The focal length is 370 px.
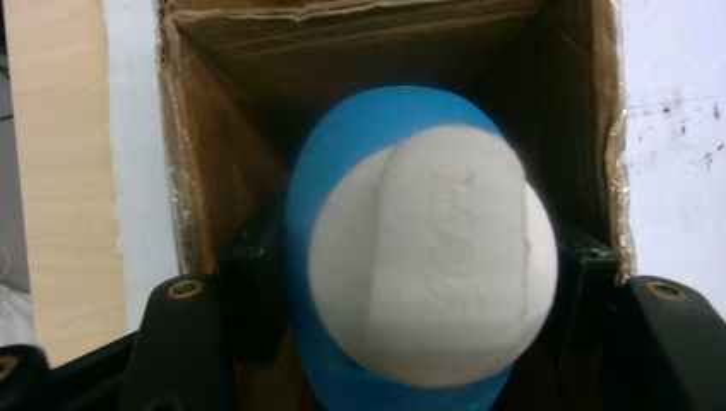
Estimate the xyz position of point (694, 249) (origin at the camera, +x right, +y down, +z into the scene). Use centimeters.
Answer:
(21.4, 2.8, 23.8)

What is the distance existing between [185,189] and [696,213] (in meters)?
0.300

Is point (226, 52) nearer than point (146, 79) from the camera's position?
Yes

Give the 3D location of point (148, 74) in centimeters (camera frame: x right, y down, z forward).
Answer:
(-15.0, -9.2, 25.7)

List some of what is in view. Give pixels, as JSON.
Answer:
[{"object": "blue-and-white ball", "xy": [420, 257]}]

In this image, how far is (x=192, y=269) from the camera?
0.246 feet

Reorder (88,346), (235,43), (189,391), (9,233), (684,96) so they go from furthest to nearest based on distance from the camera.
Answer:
(9,233)
(88,346)
(684,96)
(235,43)
(189,391)

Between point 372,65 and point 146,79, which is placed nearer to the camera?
point 372,65

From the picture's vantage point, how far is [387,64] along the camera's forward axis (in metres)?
0.097

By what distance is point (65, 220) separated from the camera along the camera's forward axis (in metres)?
0.269

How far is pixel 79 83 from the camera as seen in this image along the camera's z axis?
269mm

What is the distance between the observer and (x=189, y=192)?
7.4 centimetres

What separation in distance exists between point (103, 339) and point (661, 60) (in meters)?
0.427

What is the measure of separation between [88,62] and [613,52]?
32.6 centimetres

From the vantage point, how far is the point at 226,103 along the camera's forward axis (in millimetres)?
90

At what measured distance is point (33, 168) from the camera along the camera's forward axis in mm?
272

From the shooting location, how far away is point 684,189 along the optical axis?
239mm

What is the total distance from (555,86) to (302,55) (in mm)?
63
